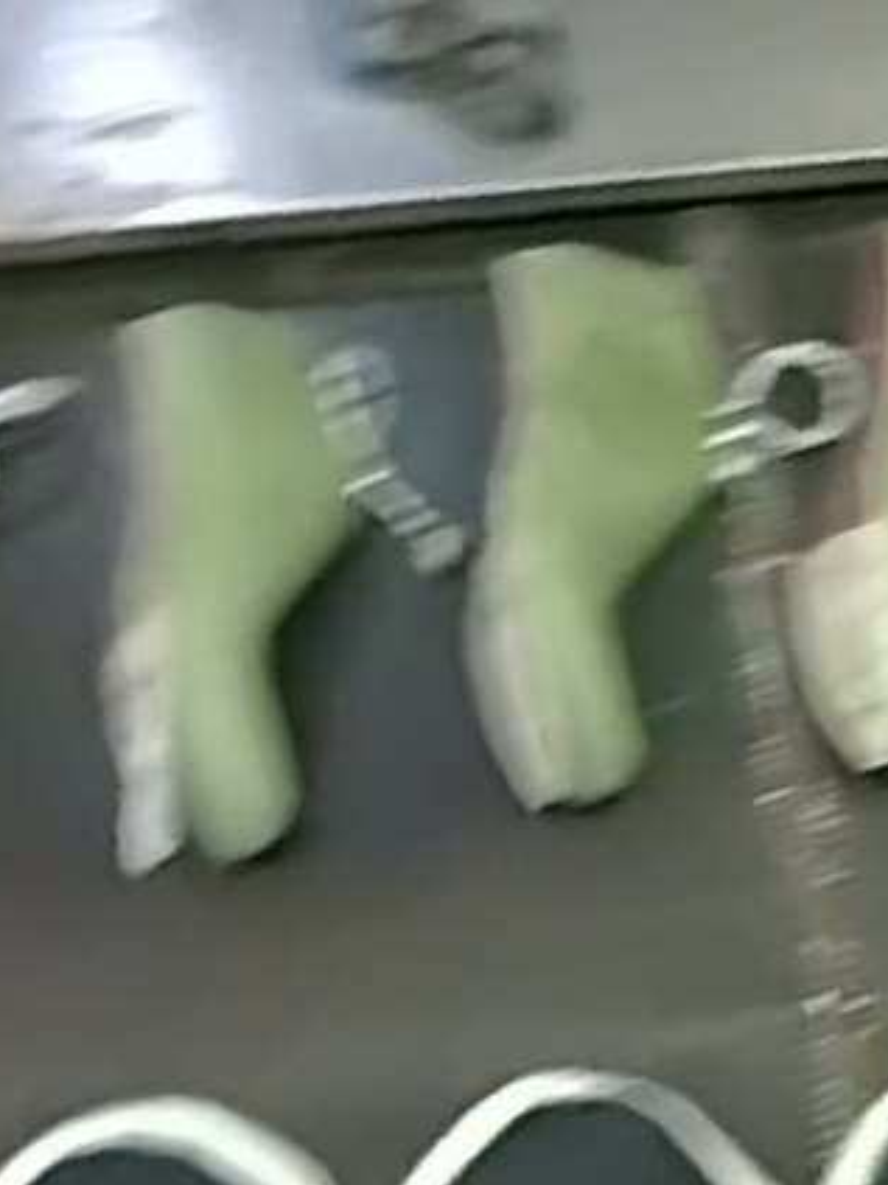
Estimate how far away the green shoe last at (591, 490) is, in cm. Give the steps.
Opposite edges: (612, 250), (569, 805)
True span ≈ 22.4 cm
Apparent span = √((612 - 569)² + (805 - 250)²) = 557 px
Focal length ≈ 1960 px
Depth = focal length × true span / apparent span = 1960 × 22.4 / 557 = 78.8 cm
